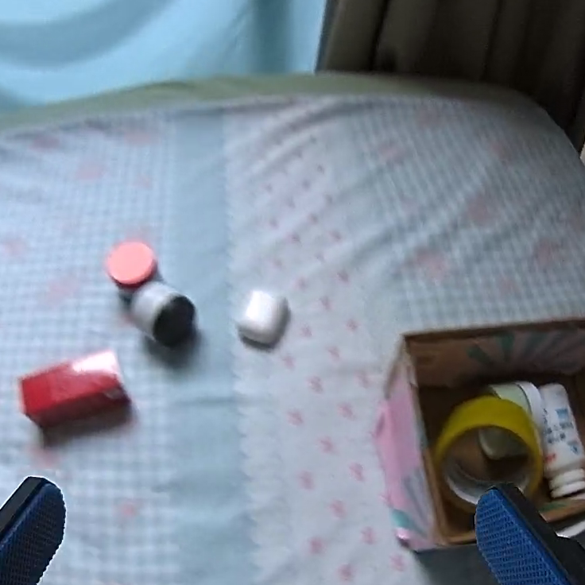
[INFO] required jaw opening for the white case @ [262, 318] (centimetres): 5.0
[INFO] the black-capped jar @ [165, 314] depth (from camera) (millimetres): 468
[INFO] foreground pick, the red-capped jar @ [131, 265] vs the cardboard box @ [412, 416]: cardboard box
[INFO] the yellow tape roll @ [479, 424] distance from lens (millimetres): 359
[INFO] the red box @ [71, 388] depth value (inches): 17.2
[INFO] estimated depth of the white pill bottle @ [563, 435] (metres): 0.392
